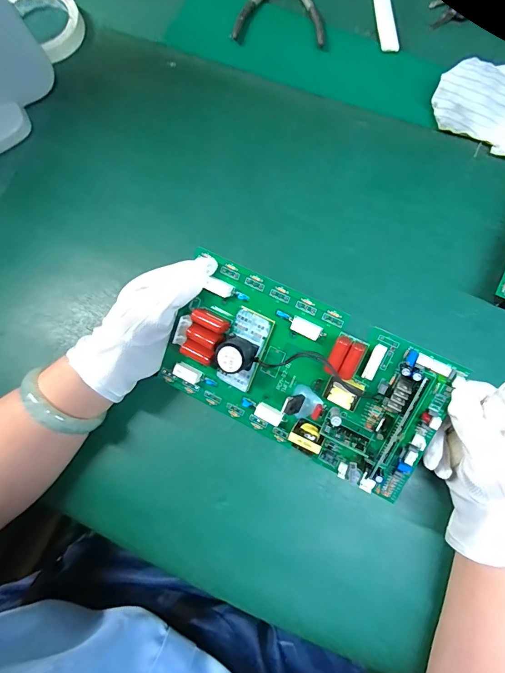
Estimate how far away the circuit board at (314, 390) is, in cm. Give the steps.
Edge pixels: (176, 317), (432, 439)
Actual size ≈ 22.1 cm
Size in the image = √((432 - 176)² + (439 - 317)²) = 284 px
Focal length ≈ 360 px
Depth = focal length · actual size / size in the image = 360 · 22.1 / 284 = 28.0 cm
